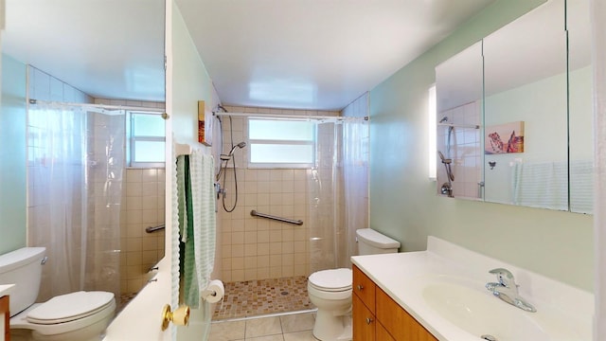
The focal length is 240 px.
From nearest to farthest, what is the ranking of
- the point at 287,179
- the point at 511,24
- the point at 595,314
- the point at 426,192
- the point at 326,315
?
the point at 595,314 → the point at 511,24 → the point at 426,192 → the point at 326,315 → the point at 287,179

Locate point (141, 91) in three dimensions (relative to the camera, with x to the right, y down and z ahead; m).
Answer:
(-0.52, -0.25, 0.78)

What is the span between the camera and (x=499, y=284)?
1084 mm

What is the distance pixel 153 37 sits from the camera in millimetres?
870

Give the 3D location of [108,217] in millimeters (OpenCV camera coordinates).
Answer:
(-514, 124, 643)

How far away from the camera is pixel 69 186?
0.53 metres

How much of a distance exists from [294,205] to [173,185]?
2.31 metres

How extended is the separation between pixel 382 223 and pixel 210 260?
1.55m

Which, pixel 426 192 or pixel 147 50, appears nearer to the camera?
pixel 147 50

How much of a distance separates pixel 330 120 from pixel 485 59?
154cm

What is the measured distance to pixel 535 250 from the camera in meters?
1.05

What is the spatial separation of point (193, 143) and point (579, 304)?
1.97 metres

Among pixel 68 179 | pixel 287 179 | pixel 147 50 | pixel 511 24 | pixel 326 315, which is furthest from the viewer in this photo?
pixel 287 179

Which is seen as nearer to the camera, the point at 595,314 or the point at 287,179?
the point at 595,314

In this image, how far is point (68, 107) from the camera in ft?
1.67

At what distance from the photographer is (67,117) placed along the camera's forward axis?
0.48m

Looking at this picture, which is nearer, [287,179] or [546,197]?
[546,197]

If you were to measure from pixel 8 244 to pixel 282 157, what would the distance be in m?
2.83

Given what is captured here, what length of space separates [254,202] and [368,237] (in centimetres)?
152

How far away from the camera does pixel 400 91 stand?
201 cm

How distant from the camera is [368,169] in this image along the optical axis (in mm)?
2533

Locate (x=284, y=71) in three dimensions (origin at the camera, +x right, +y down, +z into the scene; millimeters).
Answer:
(-152, -816, 2008)

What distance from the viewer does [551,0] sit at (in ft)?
3.06
